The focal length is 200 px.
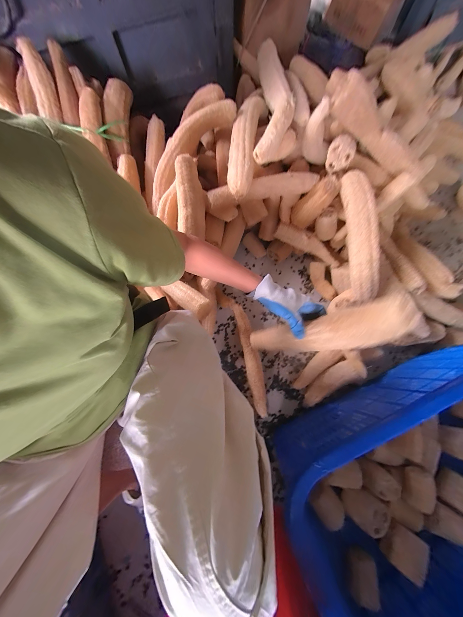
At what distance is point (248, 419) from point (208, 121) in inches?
32.64

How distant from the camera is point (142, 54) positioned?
0.803m

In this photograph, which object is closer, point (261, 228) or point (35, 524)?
point (35, 524)

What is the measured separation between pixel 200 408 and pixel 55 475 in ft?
0.845

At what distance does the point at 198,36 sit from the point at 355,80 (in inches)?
29.88

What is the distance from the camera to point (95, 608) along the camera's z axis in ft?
1.766

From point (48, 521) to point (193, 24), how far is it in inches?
61.99

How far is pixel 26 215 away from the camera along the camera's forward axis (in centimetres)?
12.6

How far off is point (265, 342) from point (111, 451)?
0.456 meters

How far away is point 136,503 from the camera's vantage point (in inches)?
21.90

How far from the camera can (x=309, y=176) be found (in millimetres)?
659

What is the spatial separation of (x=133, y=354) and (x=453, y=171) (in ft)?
5.430

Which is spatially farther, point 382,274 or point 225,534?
point 382,274

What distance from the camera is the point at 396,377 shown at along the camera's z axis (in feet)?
1.980

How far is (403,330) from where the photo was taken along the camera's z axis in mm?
293

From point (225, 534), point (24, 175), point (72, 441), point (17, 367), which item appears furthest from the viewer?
point (72, 441)

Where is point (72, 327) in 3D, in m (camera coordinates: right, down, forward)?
(-0.149, 0.018, 0.184)

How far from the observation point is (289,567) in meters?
0.440

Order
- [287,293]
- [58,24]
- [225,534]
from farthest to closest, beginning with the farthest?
[58,24] > [287,293] > [225,534]

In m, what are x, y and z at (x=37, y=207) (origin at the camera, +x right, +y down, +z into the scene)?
(-0.126, -0.065, 0.127)

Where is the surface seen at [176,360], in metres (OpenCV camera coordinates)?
(-0.097, 0.093, 0.348)

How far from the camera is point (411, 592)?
53.8 cm

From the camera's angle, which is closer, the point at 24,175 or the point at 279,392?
the point at 24,175
